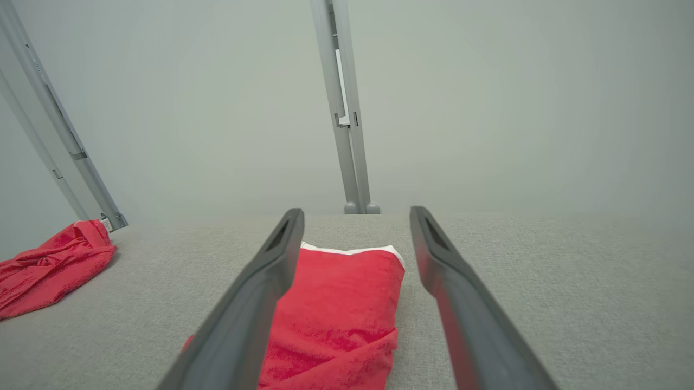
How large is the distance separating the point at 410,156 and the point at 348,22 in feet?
1.135

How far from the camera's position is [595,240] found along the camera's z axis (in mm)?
329

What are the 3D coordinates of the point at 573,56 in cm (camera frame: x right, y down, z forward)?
(45.8, -27.7, 52.1)

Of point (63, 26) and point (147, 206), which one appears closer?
point (63, 26)

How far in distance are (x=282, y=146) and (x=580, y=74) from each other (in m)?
0.721

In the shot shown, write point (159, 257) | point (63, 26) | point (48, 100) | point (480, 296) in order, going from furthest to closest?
point (48, 100) → point (63, 26) → point (159, 257) → point (480, 296)

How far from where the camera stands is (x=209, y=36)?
692 millimetres

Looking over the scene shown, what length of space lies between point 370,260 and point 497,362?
0.198 metres

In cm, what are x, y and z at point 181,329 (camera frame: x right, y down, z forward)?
(-18.2, 15.1, 29.0)

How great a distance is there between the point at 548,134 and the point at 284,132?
2.143 ft

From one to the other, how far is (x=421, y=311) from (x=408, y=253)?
0.094 metres

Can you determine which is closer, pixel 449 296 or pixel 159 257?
pixel 449 296

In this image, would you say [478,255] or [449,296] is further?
[478,255]

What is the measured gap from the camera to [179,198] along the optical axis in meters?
0.977

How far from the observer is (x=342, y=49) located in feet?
2.054

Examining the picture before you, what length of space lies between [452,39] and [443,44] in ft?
0.064

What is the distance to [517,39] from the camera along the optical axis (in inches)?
21.00

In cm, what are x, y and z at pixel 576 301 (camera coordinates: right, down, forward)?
(22.4, 10.6, 25.3)

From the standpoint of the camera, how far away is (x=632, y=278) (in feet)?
0.884

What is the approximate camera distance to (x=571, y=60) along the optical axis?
0.524 meters

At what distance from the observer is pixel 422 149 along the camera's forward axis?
0.680m

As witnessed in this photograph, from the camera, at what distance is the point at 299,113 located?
724 millimetres

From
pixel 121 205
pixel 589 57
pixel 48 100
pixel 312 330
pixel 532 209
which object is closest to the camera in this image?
pixel 312 330
